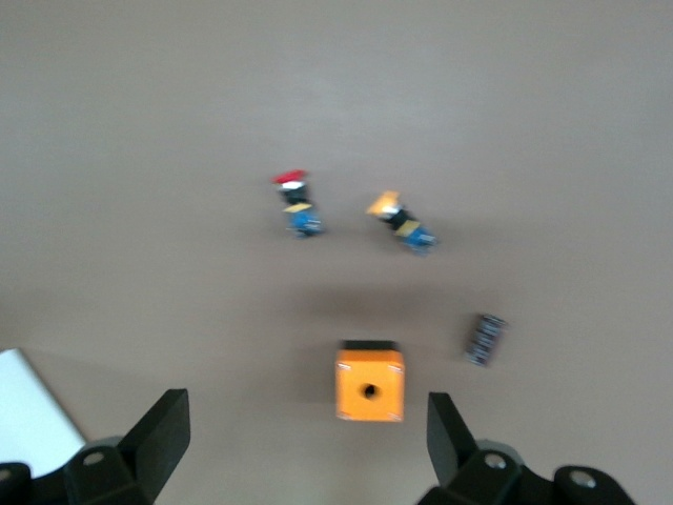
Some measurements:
How far off is the orange box at (368,384) from whoever took this picture in cm? Digits only.

49.1

Tell me whether the orange box at (368,384) is left or right of the end effector.

right

